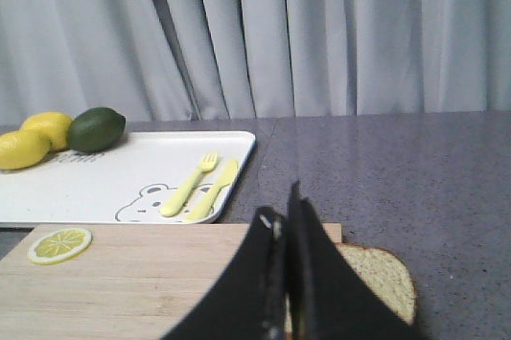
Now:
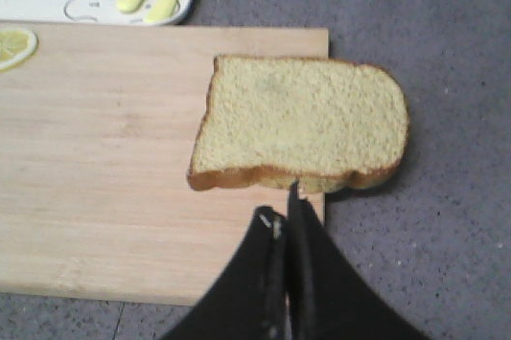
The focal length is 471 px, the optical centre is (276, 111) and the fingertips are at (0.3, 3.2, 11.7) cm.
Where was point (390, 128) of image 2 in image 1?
[399, 301]
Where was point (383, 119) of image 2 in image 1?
[393, 293]
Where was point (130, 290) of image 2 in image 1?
out of view
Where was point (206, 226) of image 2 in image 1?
out of view
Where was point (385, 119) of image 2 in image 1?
[394, 293]
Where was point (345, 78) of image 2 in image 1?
[357, 259]
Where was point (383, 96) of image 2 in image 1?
[391, 274]
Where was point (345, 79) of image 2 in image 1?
[357, 259]
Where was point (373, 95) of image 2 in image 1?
[382, 273]
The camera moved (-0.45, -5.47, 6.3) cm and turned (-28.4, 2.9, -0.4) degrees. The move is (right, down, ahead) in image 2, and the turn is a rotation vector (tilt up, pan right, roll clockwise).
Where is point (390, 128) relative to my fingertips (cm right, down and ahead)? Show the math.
Match in image 1: (399, 301)
Lens distortion: small
With the camera's turn undone = (399, 301) rotated by (28.4, -2.9, 0.4) degrees = (366, 58)
Shift in y = 58 − 128 = -70 px
Pixels from centre = 58 − 111 = -53 px
Depth = (focal length × move down − pixels from centre × move ahead) / shift = (471 × (-5.47) − (-53) × 6.3) / (-70) = (-2576.37 − (-333.9)) / (-70) = -2242.47 / (-70) = 32.0 cm
Right of the camera = (x − centre x) × depth / focal length = (390 − 276) × 32.0 / 471 = 7.7 cm
Down from the camera = (y − centre y) × depth / focal length = (128 − 111) × 32.0 / 471 = 1.2 cm
Offset = (right, down, depth) − fingertips = (7.7, 1.2, 32.0) − (0.3, 3.2, 11.7) = (7.4, -2.0, 20.3) cm
Would the fingertips close on that exact spot? no
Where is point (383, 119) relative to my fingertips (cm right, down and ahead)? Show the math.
Match in image 1: (393, 293)
Lens distortion: small
With the camera's turn undone = (393, 293) rotated by (28.4, -2.9, 0.4) degrees = (361, 51)
Shift in y = 51 − 119 = -68 px
Pixels from centre = 51 − 111 = -60 px
Depth = (focal length × move down − pixels from centre × move ahead) / shift = (471 × (-5.47) − (-60) × 6.3) / (-68) = (-2576.37 − (-378)) / (-68) = -2198.37 / (-68) = 32.3 cm
Right of the camera = (x − centre x) × depth / focal length = (383 − 276) × 32.3 / 471 = 7.3 cm
Down from the camera = (y − centre y) × depth / focal length = (119 − 111) × 32.3 / 471 = 0.5 cm
Offset = (right, down, depth) − fingertips = (7.3, 0.5, 32.3) − (0.3, 3.2, 11.7) = (7.0, -2.7, 20.6) cm
Would the fingertips close on that exact spot? no
